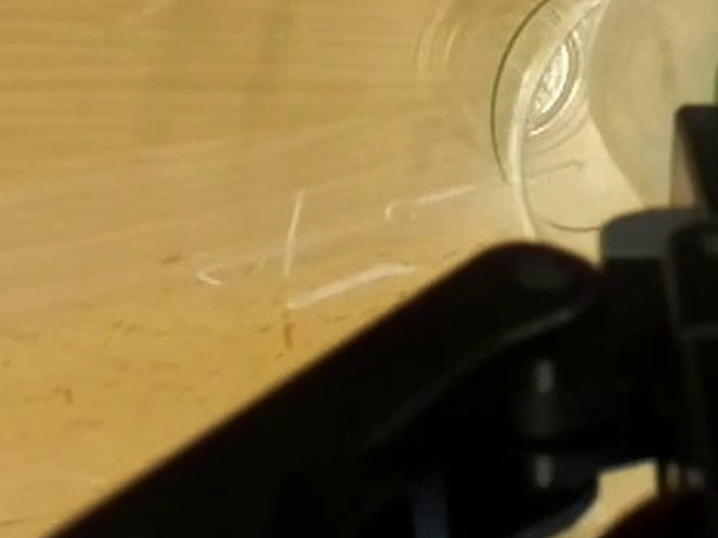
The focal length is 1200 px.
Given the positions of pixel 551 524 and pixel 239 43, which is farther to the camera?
pixel 239 43

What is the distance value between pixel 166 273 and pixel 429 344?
266 millimetres

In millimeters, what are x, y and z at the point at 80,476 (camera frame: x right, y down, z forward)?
(-80, 60, 381)

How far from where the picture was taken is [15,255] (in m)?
0.355

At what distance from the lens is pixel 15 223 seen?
35.3 centimetres

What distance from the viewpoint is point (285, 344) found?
1.260ft

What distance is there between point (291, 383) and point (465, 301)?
0.019m

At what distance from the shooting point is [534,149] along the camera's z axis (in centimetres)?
38.7

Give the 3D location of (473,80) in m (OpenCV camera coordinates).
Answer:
(0.036, -0.059, 0.374)

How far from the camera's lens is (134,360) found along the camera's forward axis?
1.224 feet

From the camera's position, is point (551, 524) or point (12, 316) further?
point (12, 316)

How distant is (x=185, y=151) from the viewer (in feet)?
1.177

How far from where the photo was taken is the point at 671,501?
0.094 m

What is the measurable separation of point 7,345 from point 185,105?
8.4cm

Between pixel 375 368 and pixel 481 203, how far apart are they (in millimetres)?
285

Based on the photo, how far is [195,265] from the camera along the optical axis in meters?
0.369

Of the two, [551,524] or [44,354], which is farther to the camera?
[44,354]

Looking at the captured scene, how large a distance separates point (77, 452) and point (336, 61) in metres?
0.138

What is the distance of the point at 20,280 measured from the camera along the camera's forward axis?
35.7 cm

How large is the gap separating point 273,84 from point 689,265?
25.4 centimetres

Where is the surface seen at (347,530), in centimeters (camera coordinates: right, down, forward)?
(-0.1, 1.9, 9.1)
